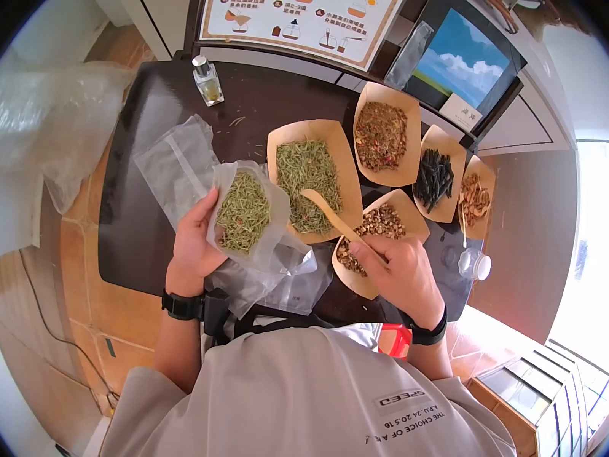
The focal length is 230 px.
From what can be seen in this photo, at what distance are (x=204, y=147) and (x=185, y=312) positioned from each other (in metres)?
0.239

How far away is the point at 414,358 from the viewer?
0.293 meters

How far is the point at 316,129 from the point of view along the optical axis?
32.5 cm

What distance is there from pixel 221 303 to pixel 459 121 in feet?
1.870

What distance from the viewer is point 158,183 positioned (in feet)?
0.966

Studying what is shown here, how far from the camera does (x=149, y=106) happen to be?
57.88 inches

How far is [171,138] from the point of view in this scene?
0.947 feet

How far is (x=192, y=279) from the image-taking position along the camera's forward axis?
289 mm

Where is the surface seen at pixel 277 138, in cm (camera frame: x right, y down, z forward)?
(-3.8, -12.7, 31.2)

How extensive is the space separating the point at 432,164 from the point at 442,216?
98 mm

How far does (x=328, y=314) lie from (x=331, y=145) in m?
0.282

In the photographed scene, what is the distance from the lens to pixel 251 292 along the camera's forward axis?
0.334 meters

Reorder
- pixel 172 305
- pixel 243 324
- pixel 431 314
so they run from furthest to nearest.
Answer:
1. pixel 243 324
2. pixel 172 305
3. pixel 431 314

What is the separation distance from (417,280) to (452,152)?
312 mm

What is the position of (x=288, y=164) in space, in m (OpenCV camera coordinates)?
(-0.023, -0.091, 0.326)

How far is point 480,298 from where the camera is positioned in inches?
50.46

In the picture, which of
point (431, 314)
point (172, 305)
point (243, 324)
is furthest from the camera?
point (243, 324)

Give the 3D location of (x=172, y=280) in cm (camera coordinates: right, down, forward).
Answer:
(-18.3, 6.8, 27.9)

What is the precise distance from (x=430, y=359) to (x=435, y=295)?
4.28 inches

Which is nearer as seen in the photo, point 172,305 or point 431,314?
point 431,314

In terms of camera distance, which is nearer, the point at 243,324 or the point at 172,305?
the point at 172,305

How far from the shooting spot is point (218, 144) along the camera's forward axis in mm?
313
